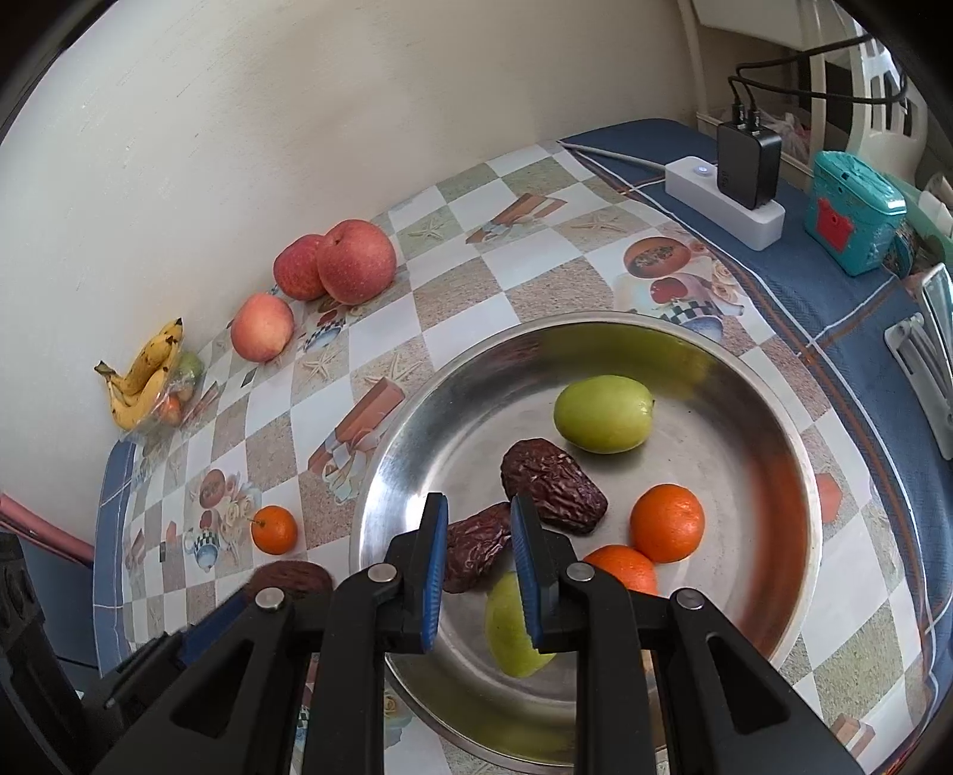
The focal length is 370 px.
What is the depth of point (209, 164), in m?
0.274
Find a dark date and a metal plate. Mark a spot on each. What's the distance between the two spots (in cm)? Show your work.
Dark date: pixel (567, 499), depth ≈ 15.9 cm
Metal plate: pixel (726, 440), depth ≈ 15.6 cm
Gap across the image ≈ 9.1 cm
Depth gap = 15.9 - 15.6 = 0.3 cm
Total distance = √(gap across the image² + depth gap²) = √(9.1² + 0.3²) = 9.1 cm
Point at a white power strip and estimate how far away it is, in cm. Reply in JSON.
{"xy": [690, 179], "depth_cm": 22.6}
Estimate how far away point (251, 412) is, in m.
0.308
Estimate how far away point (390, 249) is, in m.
0.300
